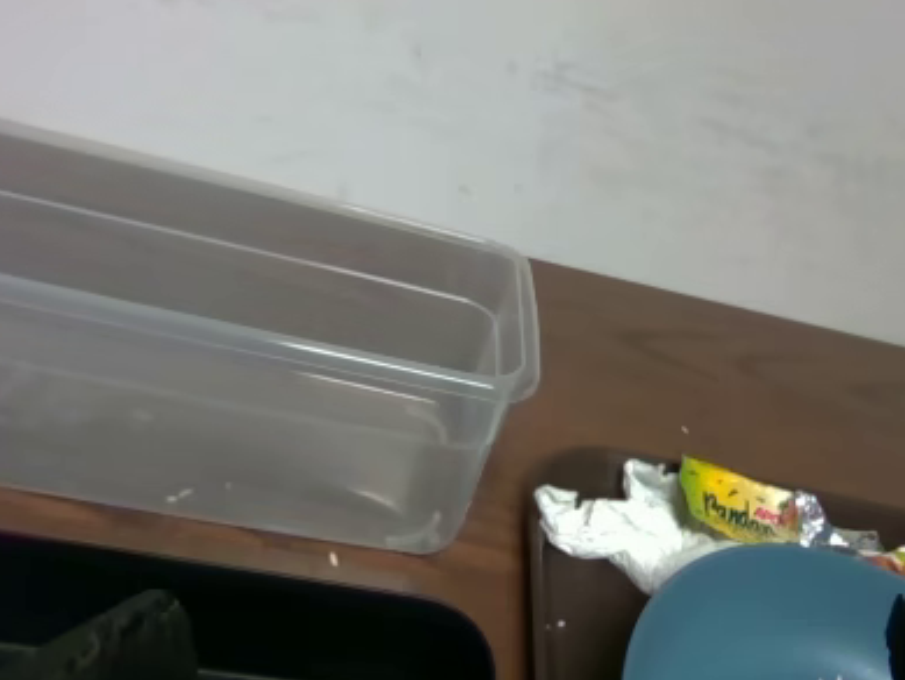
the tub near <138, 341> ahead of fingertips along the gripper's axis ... 15.4 cm
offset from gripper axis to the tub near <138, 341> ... 13.1 cm left, 3.0 cm down
